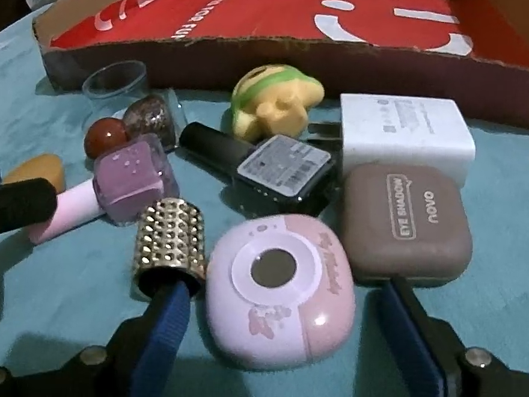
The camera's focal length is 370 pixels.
Question: Reading the picture as a north-up map, is the pink cap located at (79, 205) further south than the red ball located at (106, 135)?
Answer: yes

Question: Compared with panning right, does panning the camera left carry more or less chance of the pink cap located at (79, 205) blocking the middle of the view?
Answer: more

